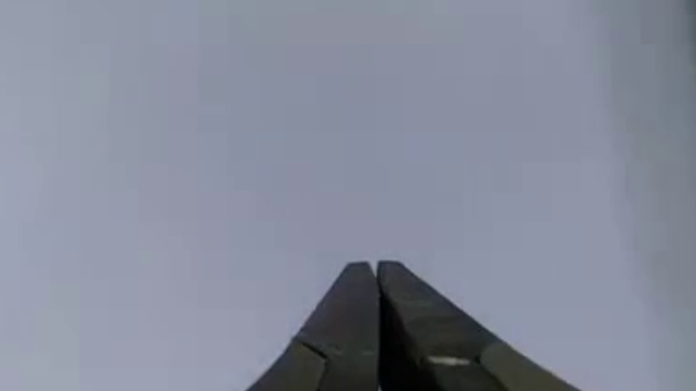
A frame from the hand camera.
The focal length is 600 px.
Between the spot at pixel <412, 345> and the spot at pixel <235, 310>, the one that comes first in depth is the spot at pixel <412, 345>.
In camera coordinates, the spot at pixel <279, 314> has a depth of 158 mm.
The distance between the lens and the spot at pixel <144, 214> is 148 mm.
